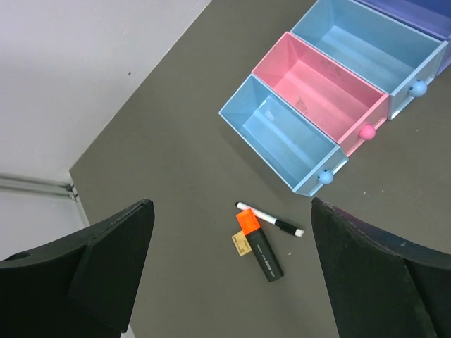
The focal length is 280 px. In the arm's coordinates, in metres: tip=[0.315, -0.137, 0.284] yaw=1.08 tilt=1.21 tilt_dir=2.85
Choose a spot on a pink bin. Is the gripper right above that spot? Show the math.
Pink bin: pixel (347, 107)
Where the gripper would land: (324, 233)
Gap right in the image ~ 0.050 m
Gap up in the image ~ 0.171 m
Image right, in the arm's axes = (cos(yaw), sin(yaw)) = (cos(1.08), sin(1.08)) = (0.471, 0.882)
Image up, in the arm's axes = (-sin(yaw), cos(yaw)) = (-0.882, 0.471)
Move = gap right * image right + gap up * image up = 0.050 * (0.471, 0.882) + 0.171 * (-0.882, 0.471) = (-0.127, 0.125) m
Goal = tip + move = (0.315, -0.137) + (-0.127, 0.125) = (0.188, -0.012) m
Distance to move = sqrt((-0.127)**2 + 0.125**2) = 0.178 m
Lined up (within 0.02 m)? 0.178 >= 0.02, so no
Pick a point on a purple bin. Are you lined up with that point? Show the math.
Purple bin: pixel (428, 15)
Where the gripper would land: (324, 233)
Gap right in the image ~ 0.163 m
Gap up in the image ~ 0.276 m
Image right, in the arm's axes = (cos(yaw), sin(yaw)) = (cos(1.08), sin(1.08)) = (0.471, 0.882)
Image up, in the arm's axes = (-sin(yaw), cos(yaw)) = (-0.882, 0.471)
Move = gap right * image right + gap up * image up = 0.163 * (0.471, 0.882) + 0.276 * (-0.882, 0.471) = (-0.167, 0.274) m
Goal = tip + move = (0.315, -0.137) + (-0.167, 0.274) = (0.148, 0.137) m
Distance to move = sqrt((-0.167)**2 + 0.274**2) = 0.321 m
Lined up (within 0.02 m)? 0.321 >= 0.02, so no
